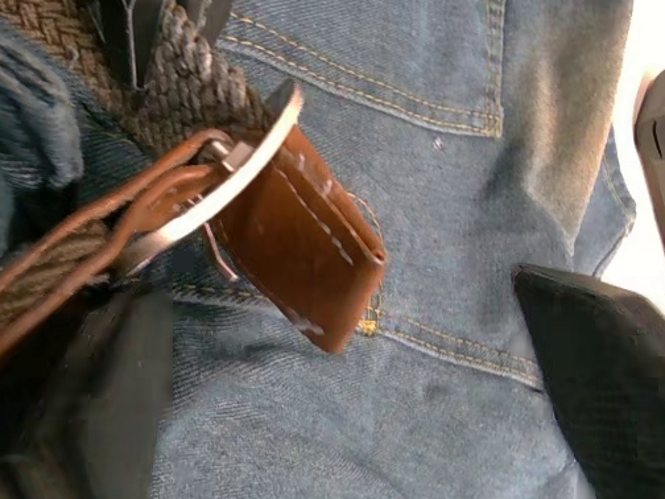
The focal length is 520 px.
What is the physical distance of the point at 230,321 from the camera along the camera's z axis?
0.132m

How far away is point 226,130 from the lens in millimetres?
93

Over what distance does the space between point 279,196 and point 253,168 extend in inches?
0.54

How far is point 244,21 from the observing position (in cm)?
14.4

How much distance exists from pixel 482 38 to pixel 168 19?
0.184 metres

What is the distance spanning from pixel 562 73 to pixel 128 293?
0.250 meters

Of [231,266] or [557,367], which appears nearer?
[557,367]

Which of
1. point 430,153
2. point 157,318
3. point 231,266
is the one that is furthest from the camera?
point 430,153

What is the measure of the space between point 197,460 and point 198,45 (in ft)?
0.312

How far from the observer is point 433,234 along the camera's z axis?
0.674ft

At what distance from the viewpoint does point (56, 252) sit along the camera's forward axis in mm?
64

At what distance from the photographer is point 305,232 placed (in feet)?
0.306

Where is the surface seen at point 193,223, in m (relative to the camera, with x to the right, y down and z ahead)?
(-0.020, -0.004, 0.074)

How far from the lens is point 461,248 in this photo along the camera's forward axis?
0.217 meters

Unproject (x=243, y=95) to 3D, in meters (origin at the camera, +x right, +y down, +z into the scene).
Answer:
(-0.015, -0.027, 0.091)

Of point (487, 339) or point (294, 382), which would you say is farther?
point (487, 339)

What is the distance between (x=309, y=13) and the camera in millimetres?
163

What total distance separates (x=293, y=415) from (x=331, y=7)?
12.8 centimetres

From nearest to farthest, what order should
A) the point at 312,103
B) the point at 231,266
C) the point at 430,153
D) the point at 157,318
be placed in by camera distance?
1. the point at 157,318
2. the point at 231,266
3. the point at 312,103
4. the point at 430,153

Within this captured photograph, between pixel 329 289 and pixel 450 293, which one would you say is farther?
pixel 450 293

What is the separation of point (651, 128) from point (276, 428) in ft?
1.329

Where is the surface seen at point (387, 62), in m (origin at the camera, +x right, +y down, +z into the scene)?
(0.020, -0.067, 0.192)

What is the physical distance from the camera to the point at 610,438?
0.074m
